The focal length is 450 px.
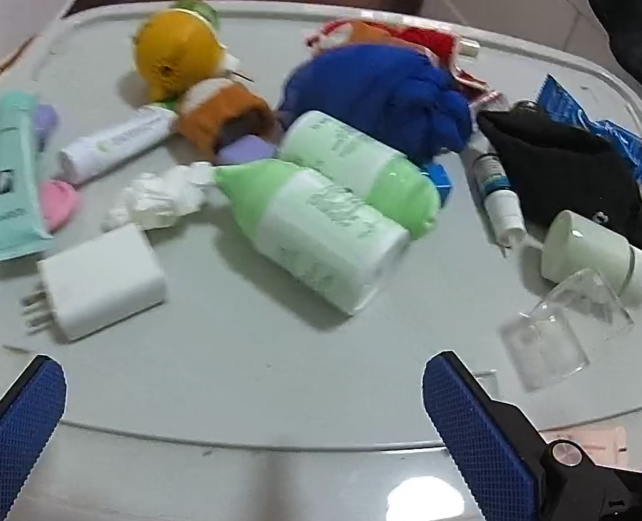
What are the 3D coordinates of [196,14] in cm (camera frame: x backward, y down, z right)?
(-25.9, -16.5, -7.8)

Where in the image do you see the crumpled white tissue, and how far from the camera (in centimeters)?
(159,198), 20.6 centimeters

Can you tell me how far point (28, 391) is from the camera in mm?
80

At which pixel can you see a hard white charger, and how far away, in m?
(97,292), 0.177 m

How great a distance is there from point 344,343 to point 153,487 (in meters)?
0.107

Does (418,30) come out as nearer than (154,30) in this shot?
No

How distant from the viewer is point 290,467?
0.564 feet

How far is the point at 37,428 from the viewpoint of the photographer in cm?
8.1

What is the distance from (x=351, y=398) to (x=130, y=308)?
0.108 metres

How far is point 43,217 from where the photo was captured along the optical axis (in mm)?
193

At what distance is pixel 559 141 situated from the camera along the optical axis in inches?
10.14

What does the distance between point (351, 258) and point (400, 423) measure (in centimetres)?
7.7

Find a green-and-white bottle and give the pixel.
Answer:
[316, 230]

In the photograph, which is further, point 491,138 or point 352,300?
point 491,138

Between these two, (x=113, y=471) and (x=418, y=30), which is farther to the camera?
(x=418, y=30)

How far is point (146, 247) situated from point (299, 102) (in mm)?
128

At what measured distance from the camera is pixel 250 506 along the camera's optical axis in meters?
0.160

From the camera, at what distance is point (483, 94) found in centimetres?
32.4

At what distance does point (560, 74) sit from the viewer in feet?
1.313

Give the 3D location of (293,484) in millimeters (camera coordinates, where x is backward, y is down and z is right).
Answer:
(-168, 92, -8)
